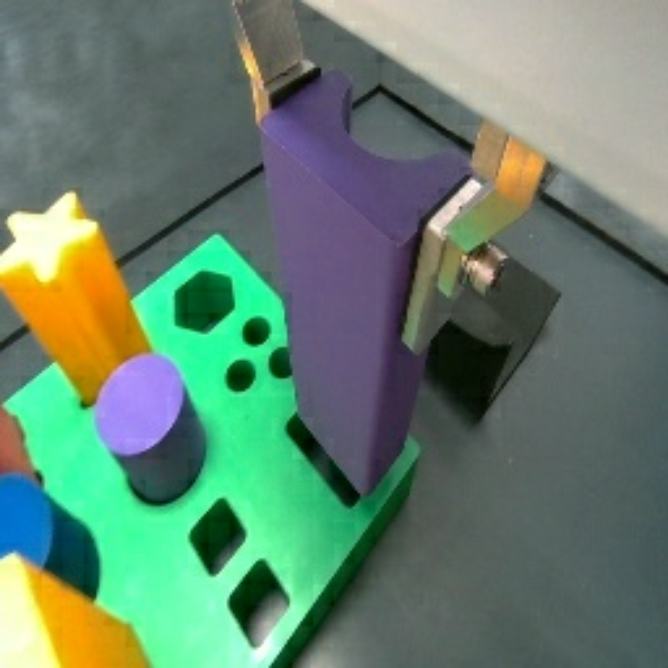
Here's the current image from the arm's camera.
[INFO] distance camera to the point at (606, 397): 13.2 inches
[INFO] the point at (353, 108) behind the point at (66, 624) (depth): 15.7 inches
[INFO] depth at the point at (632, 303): 15.0 inches
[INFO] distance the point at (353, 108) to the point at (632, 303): 14.5 inches
